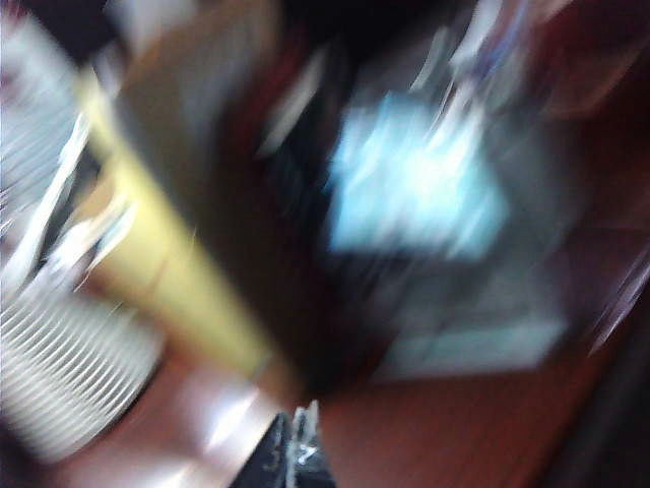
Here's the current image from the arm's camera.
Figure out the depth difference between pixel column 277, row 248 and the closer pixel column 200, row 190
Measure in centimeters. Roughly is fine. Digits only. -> 6
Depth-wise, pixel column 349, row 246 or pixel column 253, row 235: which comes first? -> pixel column 349, row 246
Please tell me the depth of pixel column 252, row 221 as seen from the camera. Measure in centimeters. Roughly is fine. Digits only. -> 38
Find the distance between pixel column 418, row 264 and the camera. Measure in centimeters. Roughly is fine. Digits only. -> 33
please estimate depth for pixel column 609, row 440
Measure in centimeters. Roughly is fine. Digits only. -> 30
